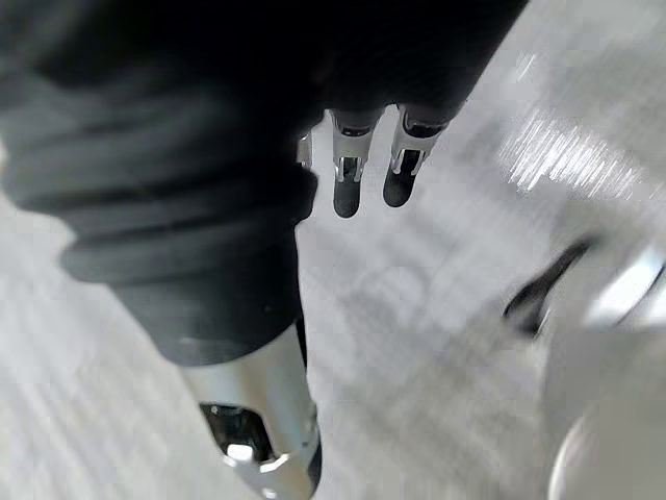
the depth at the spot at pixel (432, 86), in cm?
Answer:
7.9cm
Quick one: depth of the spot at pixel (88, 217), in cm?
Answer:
6.1cm
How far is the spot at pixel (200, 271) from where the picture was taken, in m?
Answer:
0.069m
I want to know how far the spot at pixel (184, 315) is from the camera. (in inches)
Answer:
3.0in
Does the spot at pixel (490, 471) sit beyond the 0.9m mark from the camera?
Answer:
no
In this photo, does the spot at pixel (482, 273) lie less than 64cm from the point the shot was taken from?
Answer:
yes
